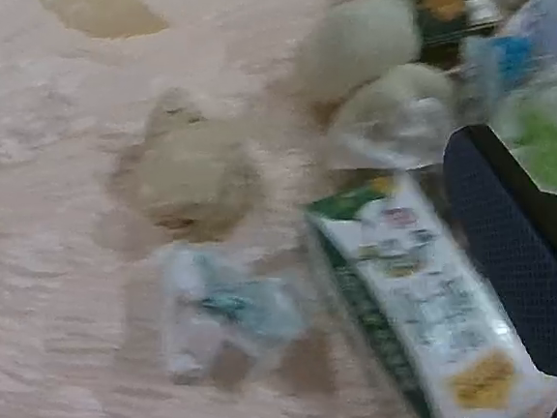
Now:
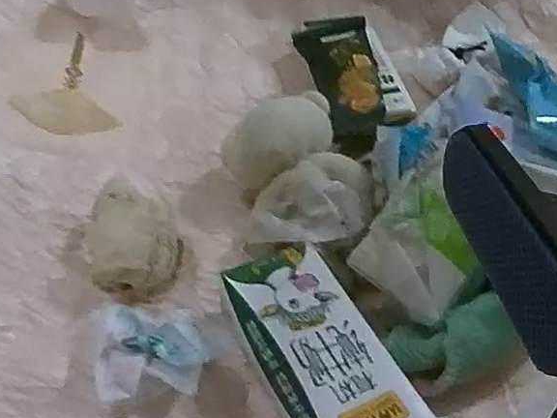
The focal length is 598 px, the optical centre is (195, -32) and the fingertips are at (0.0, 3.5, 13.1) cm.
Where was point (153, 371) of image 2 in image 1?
[236, 339]
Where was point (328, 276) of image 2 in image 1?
[425, 210]
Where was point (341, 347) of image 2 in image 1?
[445, 298]
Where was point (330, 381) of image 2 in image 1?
[434, 338]
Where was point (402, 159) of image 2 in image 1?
[506, 74]
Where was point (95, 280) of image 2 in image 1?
[152, 214]
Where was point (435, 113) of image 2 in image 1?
[521, 25]
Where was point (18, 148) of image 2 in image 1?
[54, 55]
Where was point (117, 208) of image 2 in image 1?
[178, 130]
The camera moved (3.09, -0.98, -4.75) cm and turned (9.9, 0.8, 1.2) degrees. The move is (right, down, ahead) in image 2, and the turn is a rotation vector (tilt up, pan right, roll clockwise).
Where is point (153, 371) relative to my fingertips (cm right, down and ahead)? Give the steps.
In image 1: (236, 339)
Lens distortion: too large to triangulate
Depth by eye: about 20.6 cm
Right of the camera: about -1.7 cm
Down from the camera: about 16.7 cm
From the fingertips = (right, down, depth) - fingertips = (-1.7, 16.7, 20.6) - (0.0, 3.5, 13.1) = (-1.7, 13.2, 7.5) cm
Is that point where the fingertips would close? no
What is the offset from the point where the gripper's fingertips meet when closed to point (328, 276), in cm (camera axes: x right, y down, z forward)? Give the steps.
In image 1: (425, 210)
Lens distortion: too large to triangulate
Depth by eye: about 24.0 cm
Right of the camera: about 6.0 cm
Down from the camera: about 13.9 cm
From the fingertips = (right, down, depth) - fingertips = (6.0, 13.9, 24.0) - (0.0, 3.5, 13.1) = (6.0, 10.4, 10.9) cm
Is that point where the fingertips would close? no
